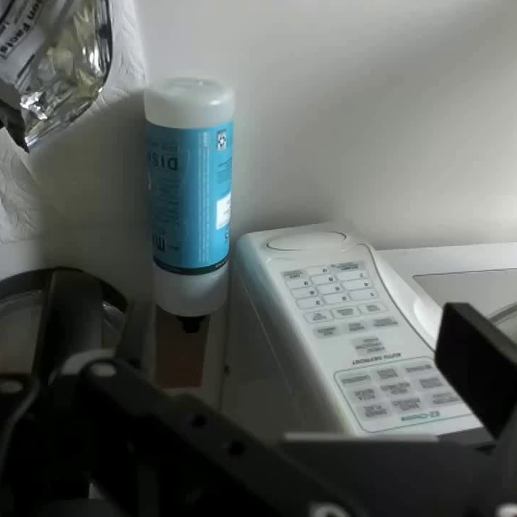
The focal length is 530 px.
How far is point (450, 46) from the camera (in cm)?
39.6
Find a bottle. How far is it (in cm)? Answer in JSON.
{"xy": [187, 103], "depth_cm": 34.2}
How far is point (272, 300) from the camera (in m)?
0.370
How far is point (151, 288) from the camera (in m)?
0.477
